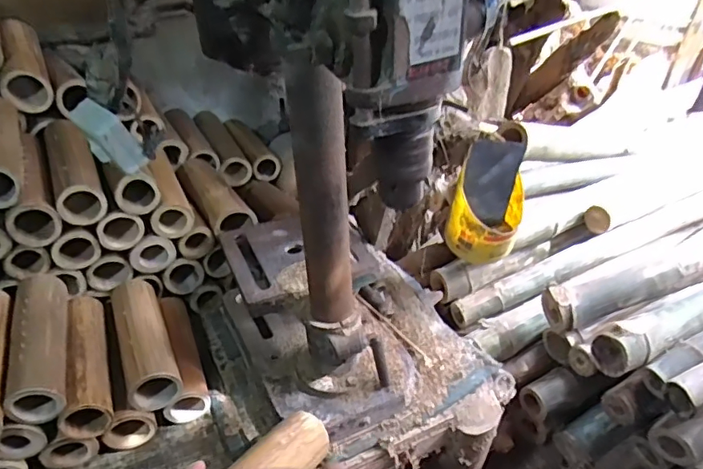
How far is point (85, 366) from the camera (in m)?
0.59
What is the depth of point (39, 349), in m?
0.56
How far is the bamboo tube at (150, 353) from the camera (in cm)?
64.6
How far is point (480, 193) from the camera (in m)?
0.65
